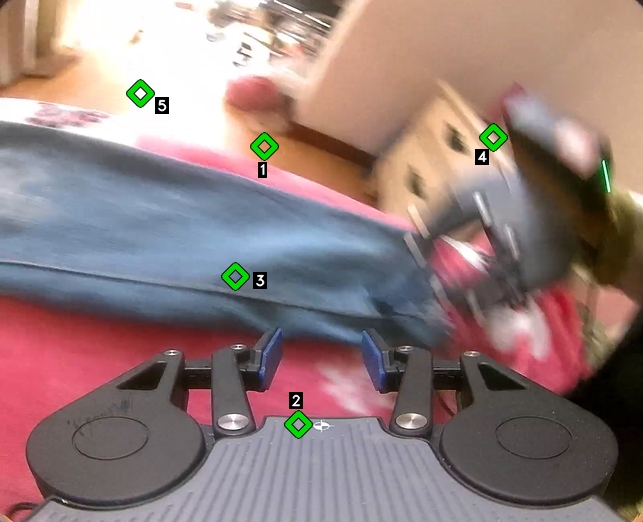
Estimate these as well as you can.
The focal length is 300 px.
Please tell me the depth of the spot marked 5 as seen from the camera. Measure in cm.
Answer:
93.4
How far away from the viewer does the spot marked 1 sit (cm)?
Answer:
106.6
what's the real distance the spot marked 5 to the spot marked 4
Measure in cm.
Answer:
129.2
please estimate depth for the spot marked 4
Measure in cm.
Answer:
61.0
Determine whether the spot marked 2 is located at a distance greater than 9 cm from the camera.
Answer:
No
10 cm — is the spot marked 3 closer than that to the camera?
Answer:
No
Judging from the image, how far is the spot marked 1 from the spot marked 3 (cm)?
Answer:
100.6
